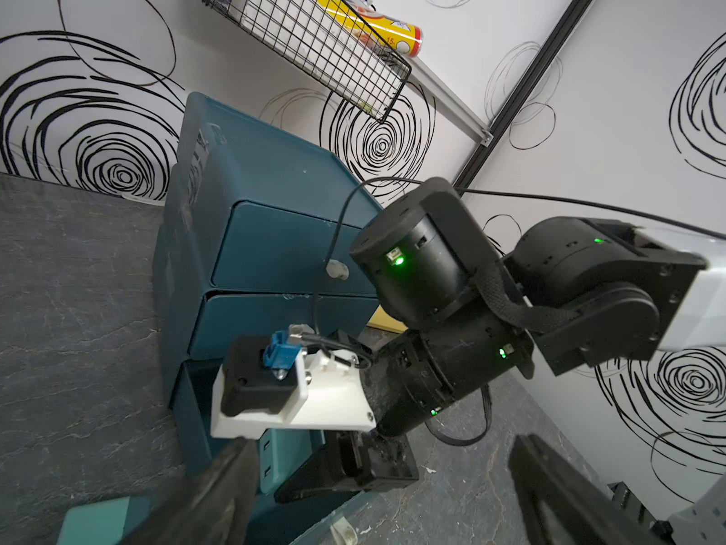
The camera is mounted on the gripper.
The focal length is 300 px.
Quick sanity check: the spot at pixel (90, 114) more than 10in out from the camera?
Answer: Yes.
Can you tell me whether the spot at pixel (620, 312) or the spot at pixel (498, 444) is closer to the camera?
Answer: The spot at pixel (620, 312).
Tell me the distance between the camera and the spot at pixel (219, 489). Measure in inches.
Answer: About 3.0in.
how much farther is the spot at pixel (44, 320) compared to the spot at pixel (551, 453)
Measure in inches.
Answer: About 9.5in.
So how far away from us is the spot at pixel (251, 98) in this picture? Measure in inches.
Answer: About 22.0in.
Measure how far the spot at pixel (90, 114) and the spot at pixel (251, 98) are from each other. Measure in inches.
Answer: About 9.0in.
